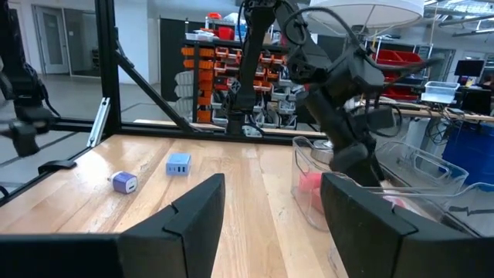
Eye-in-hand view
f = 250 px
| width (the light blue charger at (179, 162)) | 5.0 cm |
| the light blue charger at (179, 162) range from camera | 51.7 cm |
